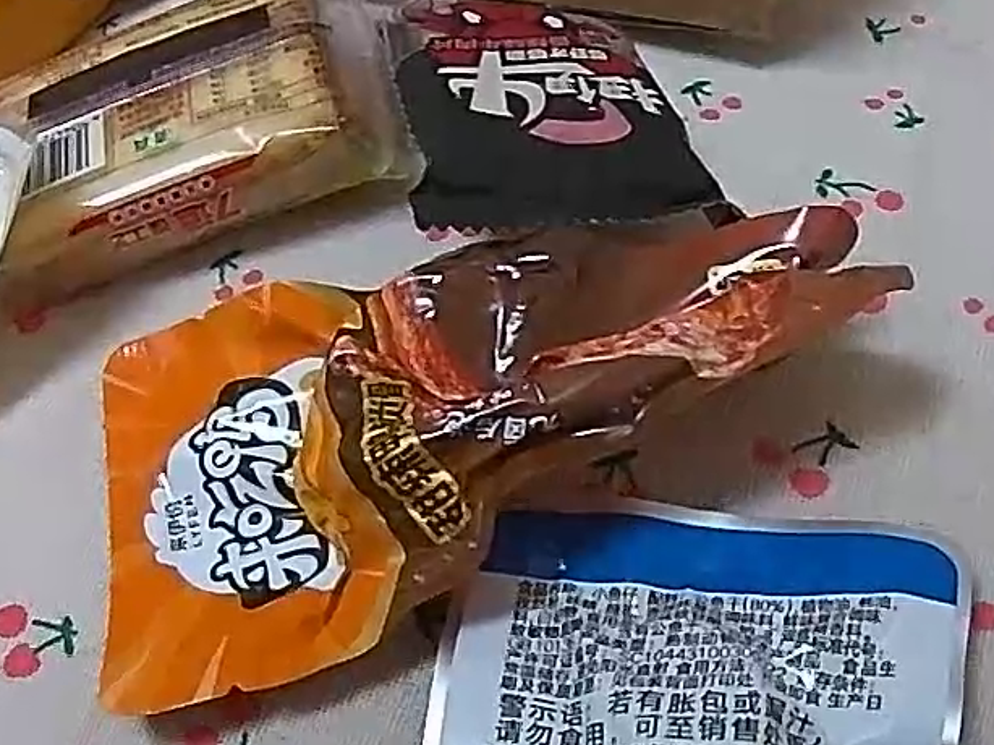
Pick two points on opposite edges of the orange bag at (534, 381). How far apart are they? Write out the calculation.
True span: about 12.4 cm
Endpoints: (111, 548), (840, 261)
Span in the image = sqrt((840 - 111)^2 + (548 - 261)^2) = 783 px
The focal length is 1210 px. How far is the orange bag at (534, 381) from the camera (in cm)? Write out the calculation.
Distance from the camera = focal length * true span / span in the image = 1210 * 12.4 / 783 = 19.2 cm
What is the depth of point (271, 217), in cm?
22.0
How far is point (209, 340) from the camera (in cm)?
19.4
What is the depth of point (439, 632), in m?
0.177
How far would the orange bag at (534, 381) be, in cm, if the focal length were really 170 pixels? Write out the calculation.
Distance from the camera = focal length * true span / span in the image = 170 * 12.4 / 783 = 2.7 cm
